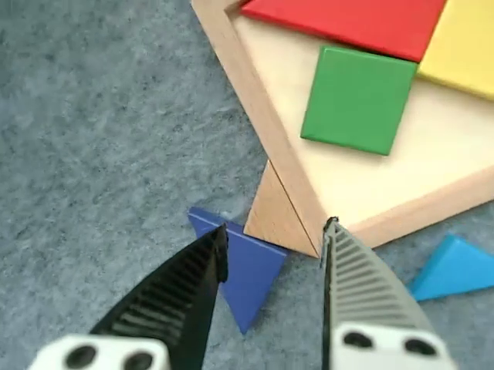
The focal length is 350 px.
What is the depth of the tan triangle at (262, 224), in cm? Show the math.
Real size ≈ 2.3 cm
Edge pixels: (245, 233), (293, 208)
Size in pixels = √((293 − 245)² + (233 − 208)²) = 54 px
Distance = focal length × real size / size in pixels = 350 × 2.3 / 54 = 14.9 cm
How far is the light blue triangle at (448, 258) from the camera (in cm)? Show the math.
Real size ≈ 2.4 cm
Edge pixels: (445, 238), (455, 294)
Size in pixels = √((455 − 445)² + (294 − 238)²) = 57 px
Distance = focal length × real size / size in pixels = 350 × 2.4 / 57 = 14.7 cm
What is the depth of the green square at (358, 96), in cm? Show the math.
Real size ≈ 3.4 cm
Edge pixels: (347, 146), (369, 53)
Size in pixels = √((369 − 347)² + (146 − 53)²) = 96 px
Distance = focal length × real size / size in pixels = 350 × 3.4 / 96 = 12.4 cm
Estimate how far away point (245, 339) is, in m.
0.17
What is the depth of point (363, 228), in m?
0.15
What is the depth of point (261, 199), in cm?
14.6
